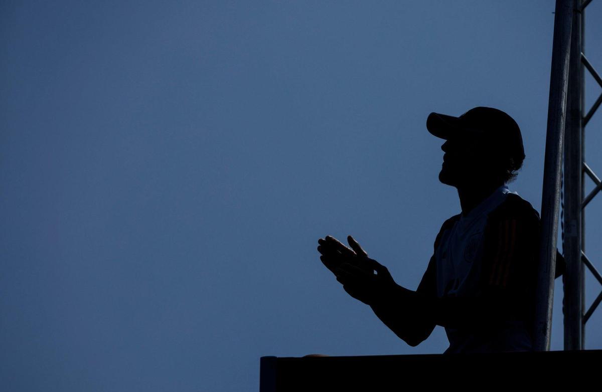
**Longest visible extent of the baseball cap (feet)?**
The span of the baseball cap along its longest direction is 0.9 ft.

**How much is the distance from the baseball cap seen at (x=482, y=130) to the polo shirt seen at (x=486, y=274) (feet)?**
The Euclidean distance from the baseball cap seen at (x=482, y=130) to the polo shirt seen at (x=486, y=274) measures 1.8 ft.

